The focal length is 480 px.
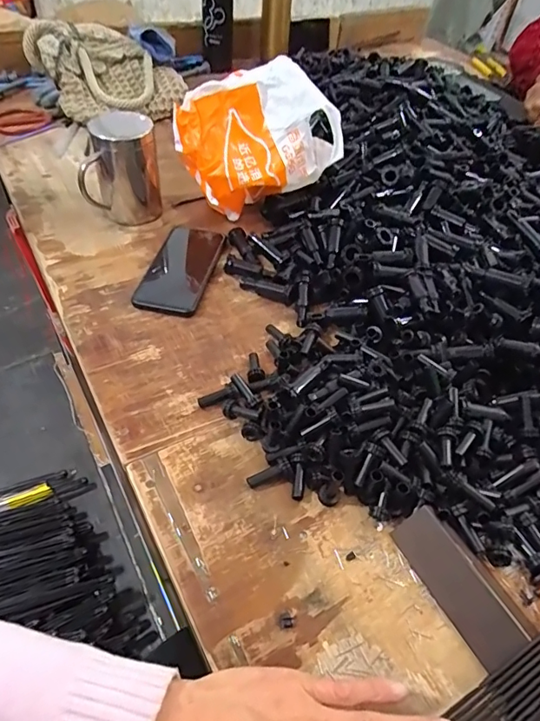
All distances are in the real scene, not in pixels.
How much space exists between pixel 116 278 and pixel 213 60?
0.71 m

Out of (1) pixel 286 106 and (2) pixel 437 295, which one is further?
(1) pixel 286 106

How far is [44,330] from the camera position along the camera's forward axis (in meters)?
1.56

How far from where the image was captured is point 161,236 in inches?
25.14

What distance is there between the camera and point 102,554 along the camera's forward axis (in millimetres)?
1062

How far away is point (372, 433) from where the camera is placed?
42.2 cm

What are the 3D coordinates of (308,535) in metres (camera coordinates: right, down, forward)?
(0.031, 0.142, 0.393)

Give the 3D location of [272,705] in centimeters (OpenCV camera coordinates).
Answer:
(0.1, 20.9, 29.3)

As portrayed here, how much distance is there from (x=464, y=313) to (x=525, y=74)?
78.2 cm

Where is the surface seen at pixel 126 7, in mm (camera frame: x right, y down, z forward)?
(-642, -1578, 2164)

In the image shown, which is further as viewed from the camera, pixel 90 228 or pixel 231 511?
pixel 90 228

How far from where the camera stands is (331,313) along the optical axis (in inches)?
20.88

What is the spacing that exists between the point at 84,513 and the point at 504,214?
1.04 m

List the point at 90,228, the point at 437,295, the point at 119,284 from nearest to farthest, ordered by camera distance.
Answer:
the point at 437,295 → the point at 119,284 → the point at 90,228

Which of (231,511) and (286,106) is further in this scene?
(286,106)

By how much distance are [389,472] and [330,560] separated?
0.274ft

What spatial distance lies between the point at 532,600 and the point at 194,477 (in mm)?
283

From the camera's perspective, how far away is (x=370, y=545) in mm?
391

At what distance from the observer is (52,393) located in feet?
4.37

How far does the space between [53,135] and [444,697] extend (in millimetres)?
902

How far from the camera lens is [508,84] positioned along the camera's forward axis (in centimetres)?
108.5

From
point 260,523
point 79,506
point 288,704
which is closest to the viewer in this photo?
point 288,704

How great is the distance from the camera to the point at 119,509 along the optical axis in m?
1.16
